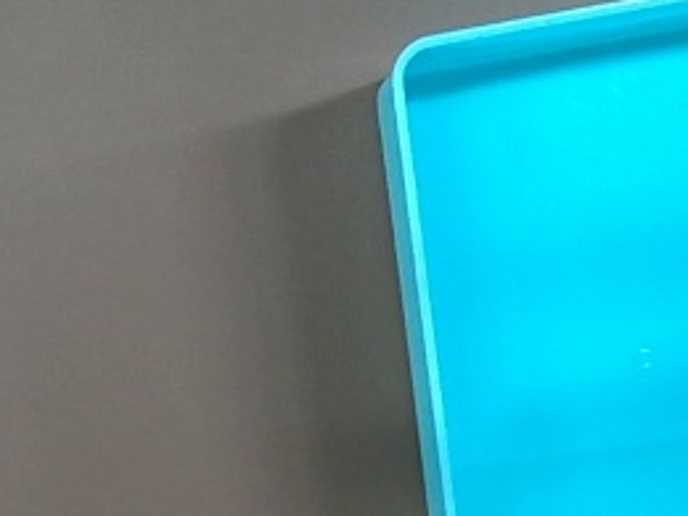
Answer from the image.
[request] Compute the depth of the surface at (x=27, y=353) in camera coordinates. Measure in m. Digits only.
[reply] 0.485
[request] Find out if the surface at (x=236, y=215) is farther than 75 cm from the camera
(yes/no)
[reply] no
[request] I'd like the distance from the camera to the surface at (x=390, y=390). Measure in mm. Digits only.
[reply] 511
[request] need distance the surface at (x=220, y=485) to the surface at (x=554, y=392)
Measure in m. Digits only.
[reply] 0.170
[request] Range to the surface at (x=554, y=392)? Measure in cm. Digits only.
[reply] 52.0
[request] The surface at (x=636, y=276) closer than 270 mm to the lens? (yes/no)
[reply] no
